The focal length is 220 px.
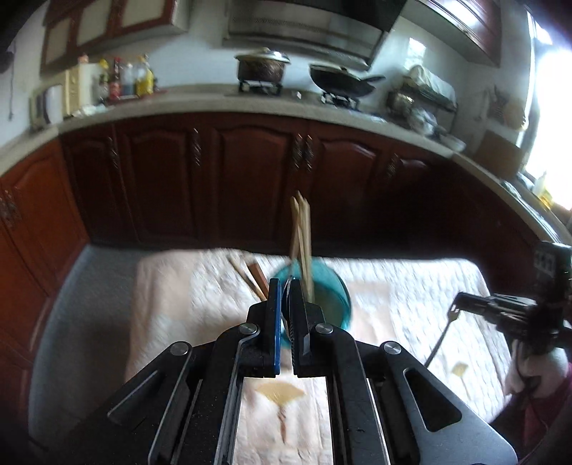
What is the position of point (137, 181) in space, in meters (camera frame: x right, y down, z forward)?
(-0.642, -0.235, 0.801)

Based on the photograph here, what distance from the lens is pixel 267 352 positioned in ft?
0.240

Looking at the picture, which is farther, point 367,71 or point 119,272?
point 367,71

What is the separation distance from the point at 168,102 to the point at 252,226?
67.0cm

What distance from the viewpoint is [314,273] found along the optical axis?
1.001 ft

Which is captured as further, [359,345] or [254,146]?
[254,146]

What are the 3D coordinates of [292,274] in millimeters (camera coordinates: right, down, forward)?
(13, 53, 290)

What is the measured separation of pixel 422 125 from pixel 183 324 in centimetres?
130.0

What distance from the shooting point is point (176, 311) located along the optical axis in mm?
322

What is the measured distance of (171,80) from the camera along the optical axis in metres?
0.949

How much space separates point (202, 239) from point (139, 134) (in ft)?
1.944

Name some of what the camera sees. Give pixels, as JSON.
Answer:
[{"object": "fork", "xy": [442, 334]}]

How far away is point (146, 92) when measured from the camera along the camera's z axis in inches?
31.22

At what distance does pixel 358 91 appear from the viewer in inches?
31.89

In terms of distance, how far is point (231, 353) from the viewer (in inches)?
2.66

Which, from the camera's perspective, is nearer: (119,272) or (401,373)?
(401,373)

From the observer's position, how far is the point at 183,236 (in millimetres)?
1030

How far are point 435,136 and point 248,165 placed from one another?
41.52 inches
